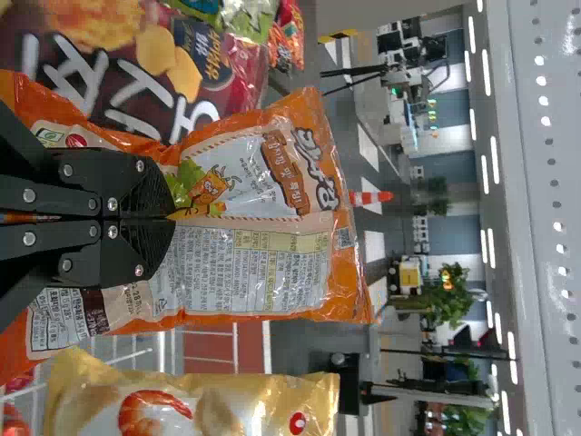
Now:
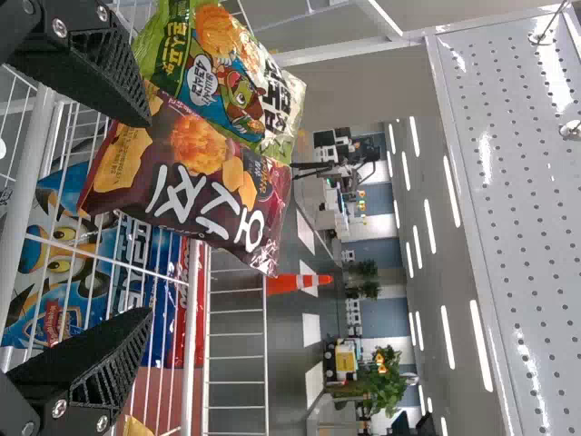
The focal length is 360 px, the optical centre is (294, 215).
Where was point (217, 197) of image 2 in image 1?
[131, 82]
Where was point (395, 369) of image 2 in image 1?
[461, 285]
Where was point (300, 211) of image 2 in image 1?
[362, 125]
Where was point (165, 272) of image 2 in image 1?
hidden
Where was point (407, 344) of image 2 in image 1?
[477, 262]
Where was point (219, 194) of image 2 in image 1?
[133, 79]
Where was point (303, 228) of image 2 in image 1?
[366, 144]
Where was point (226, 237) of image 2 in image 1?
[157, 137]
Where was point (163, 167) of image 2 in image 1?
[30, 38]
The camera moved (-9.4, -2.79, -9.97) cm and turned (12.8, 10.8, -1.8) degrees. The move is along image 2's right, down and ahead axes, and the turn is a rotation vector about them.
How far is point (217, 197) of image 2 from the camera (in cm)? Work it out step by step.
Same point in image 1: (131, 82)
Lens distortion: small
With the camera's turn undone = (131, 82) rotated by (-12.8, -10.8, 1.8) degrees = (57, 152)
Shift in x = 57 - 217 = -160 px
Pixels from centre = 57 - 294 = -237 px
Depth = (focal length · move right - pixels from centre · move ahead) / shift = (360 · (-9.4) - (-237) · (-9.97)) / (-160) = (-3384 - 2362.89) / (-160) = -5746.89 / (-160) = 35.9 cm
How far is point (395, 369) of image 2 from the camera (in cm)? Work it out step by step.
Same point in image 1: (461, 285)
Lens distortion: small
With the camera's turn undone = (461, 285) rotated by (-12.8, -10.8, 1.8) degrees = (389, 370)
Shift in x = 389 - 395 = -6 px, too small to triangulate
Depth ≈ 596.7 cm
